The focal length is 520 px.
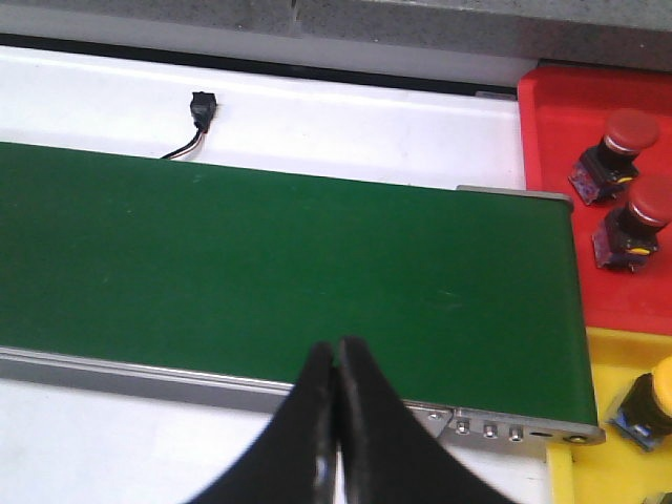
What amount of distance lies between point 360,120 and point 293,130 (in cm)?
6.4

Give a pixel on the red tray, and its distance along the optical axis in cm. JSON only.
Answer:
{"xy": [551, 116], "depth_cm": 48.5}

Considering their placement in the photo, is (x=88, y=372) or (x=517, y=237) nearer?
(x=88, y=372)

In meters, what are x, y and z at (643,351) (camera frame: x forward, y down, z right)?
(0.345, 0.074, 0.205)

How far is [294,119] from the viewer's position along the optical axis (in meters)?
0.49

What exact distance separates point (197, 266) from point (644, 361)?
30.2cm

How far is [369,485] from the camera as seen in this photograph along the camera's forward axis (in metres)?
0.06

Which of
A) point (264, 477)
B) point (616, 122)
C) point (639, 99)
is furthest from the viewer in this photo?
point (639, 99)

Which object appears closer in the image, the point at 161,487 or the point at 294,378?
the point at 294,378

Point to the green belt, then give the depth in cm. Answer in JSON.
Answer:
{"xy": [284, 273], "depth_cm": 32.2}

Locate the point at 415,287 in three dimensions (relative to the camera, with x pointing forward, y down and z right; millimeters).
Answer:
(318, 29, 51)

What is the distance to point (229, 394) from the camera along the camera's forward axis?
0.31 m

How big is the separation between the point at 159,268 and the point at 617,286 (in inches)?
12.93

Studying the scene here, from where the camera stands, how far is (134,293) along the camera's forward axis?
315 millimetres

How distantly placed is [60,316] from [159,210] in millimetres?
88

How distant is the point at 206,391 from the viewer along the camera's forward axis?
1.020 ft

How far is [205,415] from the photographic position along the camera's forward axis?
0.34 meters

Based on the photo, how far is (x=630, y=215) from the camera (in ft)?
1.17

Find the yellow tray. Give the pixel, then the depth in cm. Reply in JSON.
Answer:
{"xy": [604, 362], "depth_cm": 35.7}

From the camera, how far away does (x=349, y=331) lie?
30.3 cm
